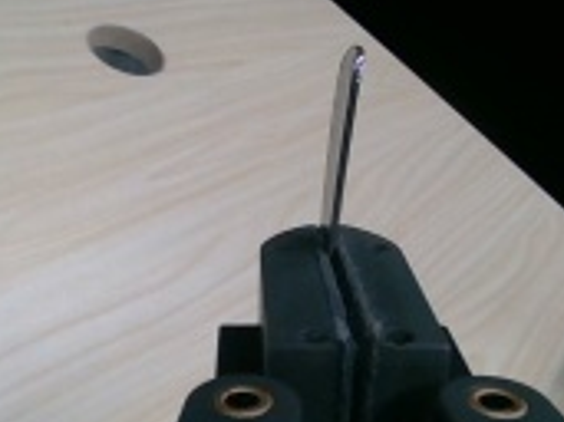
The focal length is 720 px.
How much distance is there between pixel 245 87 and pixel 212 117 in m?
0.049

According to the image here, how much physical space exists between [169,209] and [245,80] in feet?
0.481

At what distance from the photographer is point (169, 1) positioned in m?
0.507

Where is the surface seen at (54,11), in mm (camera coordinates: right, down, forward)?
(-139, -122, 438)

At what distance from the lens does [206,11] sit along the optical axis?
0.522 meters

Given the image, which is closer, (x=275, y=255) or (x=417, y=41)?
(x=275, y=255)

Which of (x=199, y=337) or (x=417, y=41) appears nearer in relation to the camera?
(x=199, y=337)

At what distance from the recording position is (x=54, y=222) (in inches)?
12.91

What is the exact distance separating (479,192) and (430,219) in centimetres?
7.3

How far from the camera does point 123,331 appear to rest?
305 millimetres

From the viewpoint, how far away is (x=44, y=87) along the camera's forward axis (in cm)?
38.8

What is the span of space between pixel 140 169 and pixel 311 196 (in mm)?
107

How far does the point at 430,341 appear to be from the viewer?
0.257 feet

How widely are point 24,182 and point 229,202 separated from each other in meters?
0.110

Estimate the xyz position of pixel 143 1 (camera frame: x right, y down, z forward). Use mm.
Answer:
(-95, -143, 492)

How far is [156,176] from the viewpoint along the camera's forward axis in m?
0.380

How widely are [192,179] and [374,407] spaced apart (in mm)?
322

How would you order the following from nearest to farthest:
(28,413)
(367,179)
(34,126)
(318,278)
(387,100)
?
(318,278), (28,413), (34,126), (367,179), (387,100)

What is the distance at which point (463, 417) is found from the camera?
6.8 centimetres

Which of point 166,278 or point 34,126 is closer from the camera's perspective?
point 166,278

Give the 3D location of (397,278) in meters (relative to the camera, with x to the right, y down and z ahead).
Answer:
(0.015, 0.009, 0.093)

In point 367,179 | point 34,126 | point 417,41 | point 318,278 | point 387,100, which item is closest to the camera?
point 318,278

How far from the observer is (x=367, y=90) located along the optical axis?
55.0 cm
